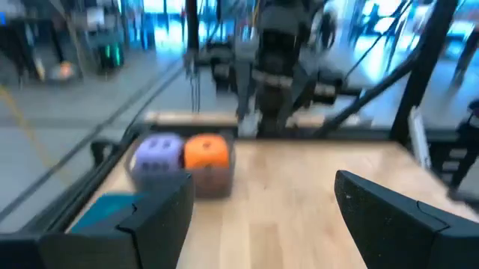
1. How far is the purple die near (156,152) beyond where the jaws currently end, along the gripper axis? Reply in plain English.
The fingertips would draw level with the purple die near (156,152) after a forward move of 31.2 cm.
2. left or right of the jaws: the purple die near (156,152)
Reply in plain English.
The purple die near (156,152) is positioned to the gripper's left.
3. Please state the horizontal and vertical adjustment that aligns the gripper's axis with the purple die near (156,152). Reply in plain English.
In the gripper's frame, pointing the fingers straight at the purple die near (156,152) calls for a shift of 16.7 cm to the left and 12.4 cm down.
